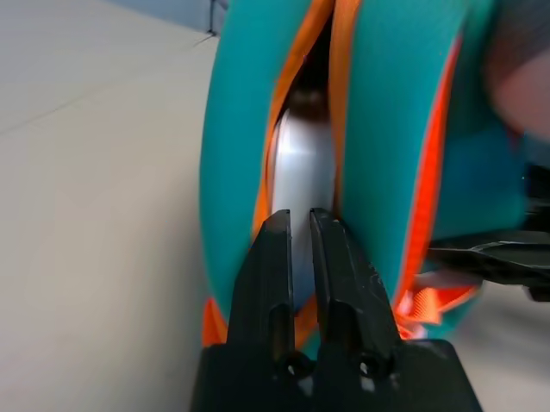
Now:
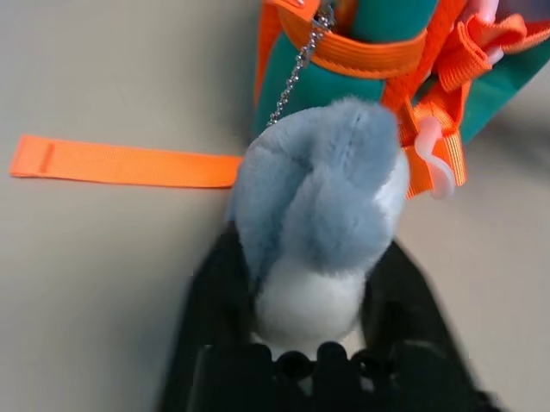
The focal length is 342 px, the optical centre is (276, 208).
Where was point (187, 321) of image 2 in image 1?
on the gripper
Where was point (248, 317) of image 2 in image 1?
on the gripper
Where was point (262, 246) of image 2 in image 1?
out of view
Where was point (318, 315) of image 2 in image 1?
out of view
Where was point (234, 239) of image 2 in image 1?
on the gripper
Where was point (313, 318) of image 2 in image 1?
out of view
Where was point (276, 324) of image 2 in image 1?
out of view
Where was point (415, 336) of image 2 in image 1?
on the gripper
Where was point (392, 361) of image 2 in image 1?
on the gripper
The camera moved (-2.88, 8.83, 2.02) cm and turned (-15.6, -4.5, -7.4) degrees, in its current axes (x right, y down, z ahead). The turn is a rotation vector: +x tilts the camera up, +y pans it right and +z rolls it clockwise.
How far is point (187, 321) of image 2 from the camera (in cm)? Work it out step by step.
Match in image 1: it moves with the camera, so can't triangulate
Estimated depth ≈ 7.7 cm
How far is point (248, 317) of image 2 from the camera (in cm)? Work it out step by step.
Match in image 1: it moves with the camera, so can't triangulate
Estimated depth ≈ 8.8 cm
